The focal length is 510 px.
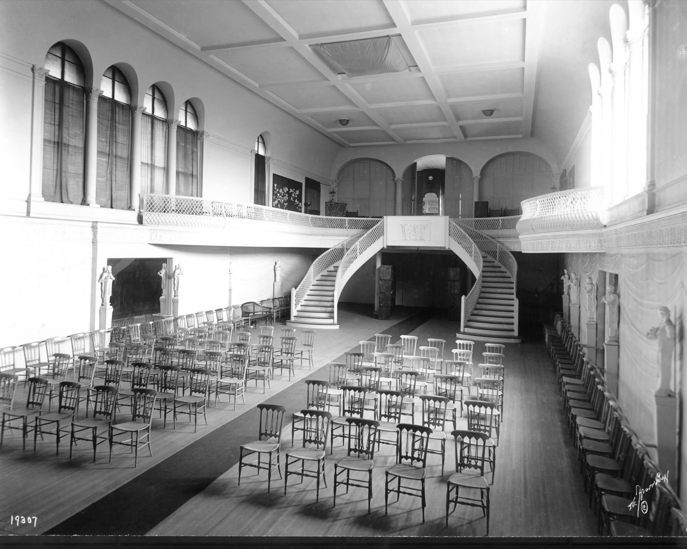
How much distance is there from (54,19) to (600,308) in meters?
14.9

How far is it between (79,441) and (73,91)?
9.61 metres

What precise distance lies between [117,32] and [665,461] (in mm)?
15577

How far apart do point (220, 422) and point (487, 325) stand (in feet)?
39.8

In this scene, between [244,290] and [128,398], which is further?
[244,290]

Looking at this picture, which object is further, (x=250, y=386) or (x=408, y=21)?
(x=408, y=21)

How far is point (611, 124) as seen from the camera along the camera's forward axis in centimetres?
1098

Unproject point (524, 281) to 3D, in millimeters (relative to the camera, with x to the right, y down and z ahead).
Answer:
(9244, 333, 26016)

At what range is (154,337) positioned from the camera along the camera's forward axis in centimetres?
1405

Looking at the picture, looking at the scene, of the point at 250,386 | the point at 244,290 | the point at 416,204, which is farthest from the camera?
the point at 416,204

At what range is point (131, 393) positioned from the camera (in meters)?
8.53

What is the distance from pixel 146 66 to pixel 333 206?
521 inches

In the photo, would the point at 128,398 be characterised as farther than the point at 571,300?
No

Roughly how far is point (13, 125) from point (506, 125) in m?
20.9

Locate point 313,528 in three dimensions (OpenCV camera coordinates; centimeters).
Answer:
(-32, 271, 545)

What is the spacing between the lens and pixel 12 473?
6641mm

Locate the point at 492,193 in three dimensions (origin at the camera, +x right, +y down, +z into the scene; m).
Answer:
(8.30, -4.53, 28.38)

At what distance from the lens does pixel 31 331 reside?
11.8 meters

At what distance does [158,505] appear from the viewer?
585cm

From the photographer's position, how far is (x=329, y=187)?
1196 inches

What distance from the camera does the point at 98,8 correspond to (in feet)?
43.4

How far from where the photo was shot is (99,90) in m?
13.9

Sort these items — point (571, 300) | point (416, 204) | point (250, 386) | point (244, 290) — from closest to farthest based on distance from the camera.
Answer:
1. point (250, 386)
2. point (571, 300)
3. point (244, 290)
4. point (416, 204)
